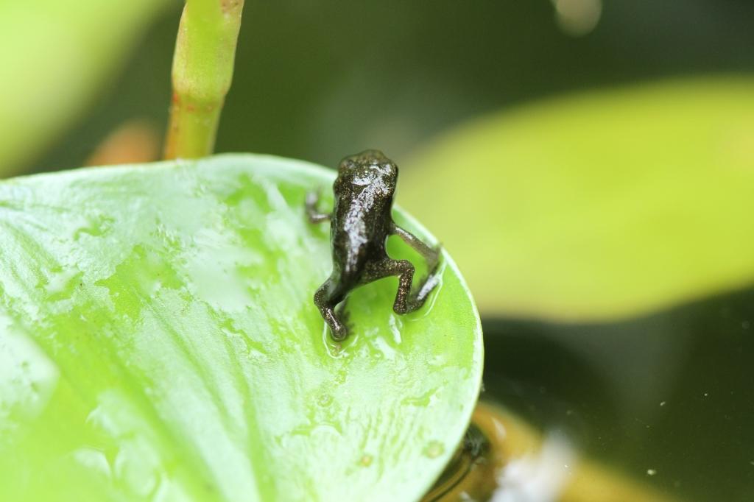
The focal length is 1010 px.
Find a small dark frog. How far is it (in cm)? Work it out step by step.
Position in the image: (367, 239)
Edge pixels: (347, 334), (360, 153)
Size in pixels = sqrt((360 - 347)^2 + (334 - 153)^2) = 181 px
Physical size: about 1.5 cm
Distance = focal length * physical size / size in pixels = 1010 * 1.5 / 181 = 8.4 cm
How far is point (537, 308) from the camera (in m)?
0.098
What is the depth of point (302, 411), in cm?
7.0
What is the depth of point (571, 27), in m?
0.125
